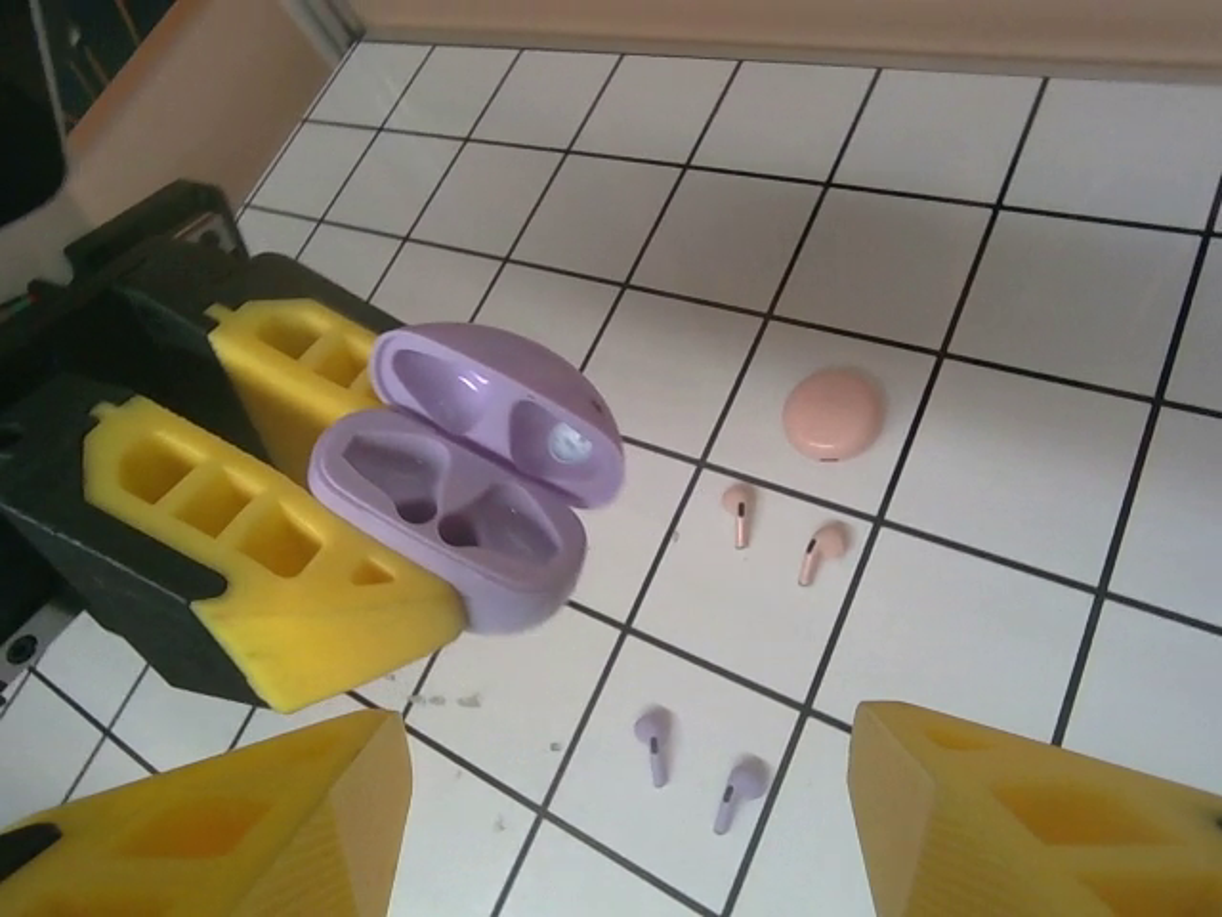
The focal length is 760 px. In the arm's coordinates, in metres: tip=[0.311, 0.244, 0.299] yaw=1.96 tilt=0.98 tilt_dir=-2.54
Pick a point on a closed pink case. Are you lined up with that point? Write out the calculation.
Closed pink case: pixel (833, 411)
Spot straight below the gripper: (828, 825)
Error right in the image ≈ 0.033 m
Error up in the image ≈ 0.193 m
Image right, in the arm's axes = (cos(yaw), sin(yaw)) = (cos(1.96), sin(1.96)) = (-0.379, 0.925)
Image up, in the arm's axes = (-sin(yaw), cos(yaw)) = (-0.925, -0.379)
Move = error right × image right + error up × image up = 0.033 × (-0.379, 0.925) + 0.193 × (-0.925, -0.379) = (-0.191, -0.043) m
New position = tip + move = (0.311, 0.244) + (-0.191, -0.043) = (0.120, 0.201) m
Distance to move = √((-0.191)² + (-0.043)²) = 0.196 m
Lined up (within 0.02 m)? 0.196 ≥ 0.02, so no
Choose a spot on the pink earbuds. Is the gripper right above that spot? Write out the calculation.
Pink earbuds: pixel (737, 511)
Spot straight below the gripper: (828, 825)
Error right in the image ≈ -0.024 m
Error up in the image ≈ 0.152 m
Image right, in the arm's axes = (cos(yaw), sin(yaw)) = (cos(1.96), sin(1.96)) = (-0.379, 0.925)
Image up, in the arm's axes = (-sin(yaw), cos(yaw)) = (-0.925, -0.379)
Move = error right × image right + error up × image up = -0.024 × (-0.379, 0.925) + 0.152 × (-0.925, -0.379) = (-0.132, -0.080) m
New position = tip + move = (0.311, 0.244) + (-0.132, -0.080) = (0.179, 0.164) m
Distance to move = √((-0.132)² + (-0.080)²) = 0.154 m
Lined up (within 0.02 m)? 0.154 ≥ 0.02, so no
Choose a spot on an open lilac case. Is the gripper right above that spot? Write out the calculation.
Open lilac case: pixel (459, 490)
Spot straight below the gripper: (828, 825)
Error right in the image ≈ -0.030 m
Error up in the image ≈ 0.043 m
Image right, in the arm's axes = (cos(yaw), sin(yaw)) = (cos(1.96), sin(1.96)) = (-0.379, 0.925)
Image up, in the arm's axes = (-sin(yaw), cos(yaw)) = (-0.925, -0.379)
Move = error right × image right + error up × image up = -0.030 × (-0.379, 0.925) + 0.043 × (-0.925, -0.379) = (-0.028, -0.044) m
New position = tip + move = (0.311, 0.244) + (-0.028, -0.044) = (0.283, 0.200) m
Distance to move = √((-0.028)² + (-0.044)²) = 0.052 m
Lined up (within 0.02 m)? 0.052 ≥ 0.02, so no
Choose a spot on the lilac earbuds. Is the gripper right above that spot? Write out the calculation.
Lilac earbuds: pixel (657, 742)
Spot straight below the gripper: (828, 825)
Error right in the image ≈ -0.074 m
Error up in the image ≈ 0.039 m
Image right, in the arm's axes = (cos(yaw), sin(yaw)) = (cos(1.96), sin(1.96)) = (-0.379, 0.925)
Image up, in the arm's axes = (-sin(yaw), cos(yaw)) = (-0.925, -0.379)
Move = error right × image right + error up × image up = -0.074 × (-0.379, 0.925) + 0.039 × (-0.925, -0.379) = (-0.008, -0.083) m
New position = tip + move = (0.311, 0.244) + (-0.008, -0.083) = (0.303, 0.161) m
Distance to move = √((-0.008)² + (-0.083)²) = 0.083 m
Lined up (within 0.02 m)? 0.083 ≥ 0.02, so no
